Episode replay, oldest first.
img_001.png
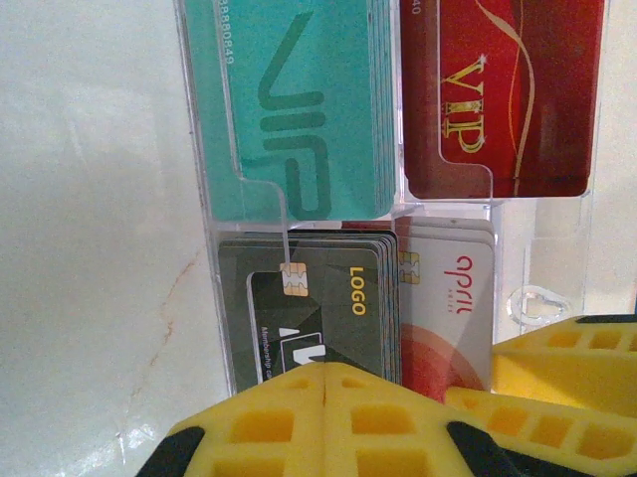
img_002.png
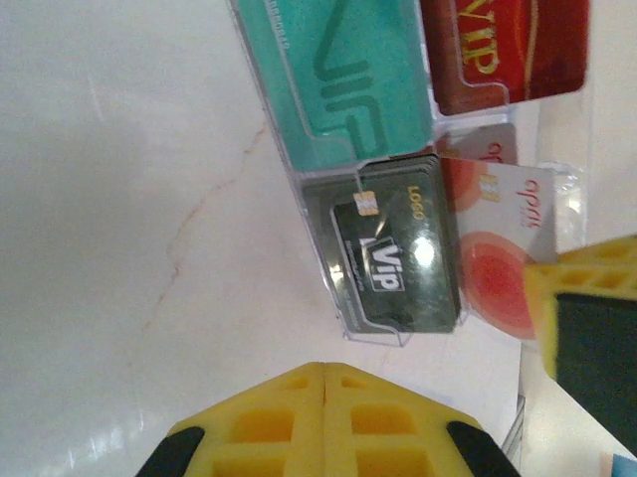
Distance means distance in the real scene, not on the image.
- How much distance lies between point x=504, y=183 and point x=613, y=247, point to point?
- roughly 44 mm
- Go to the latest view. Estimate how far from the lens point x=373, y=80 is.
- roughly 139 mm
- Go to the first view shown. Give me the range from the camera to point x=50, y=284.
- roughly 95 mm
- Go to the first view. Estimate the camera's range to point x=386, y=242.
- roughly 116 mm
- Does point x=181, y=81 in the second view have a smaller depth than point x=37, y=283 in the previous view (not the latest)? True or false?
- false
